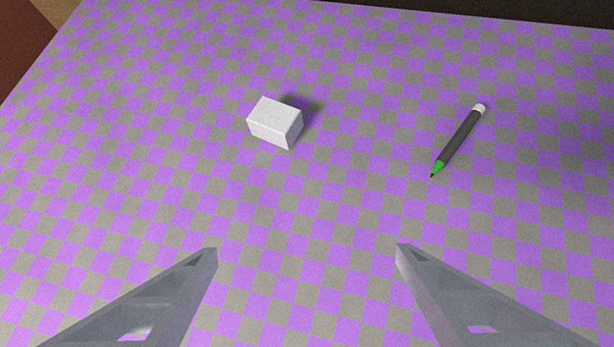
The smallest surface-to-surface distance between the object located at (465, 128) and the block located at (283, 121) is 13 centimeters.
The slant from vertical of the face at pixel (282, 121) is 90°.
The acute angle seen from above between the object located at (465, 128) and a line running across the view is 51°.
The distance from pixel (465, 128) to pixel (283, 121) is 16 centimeters.
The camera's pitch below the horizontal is 64°.
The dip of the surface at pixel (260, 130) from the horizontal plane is 90°.
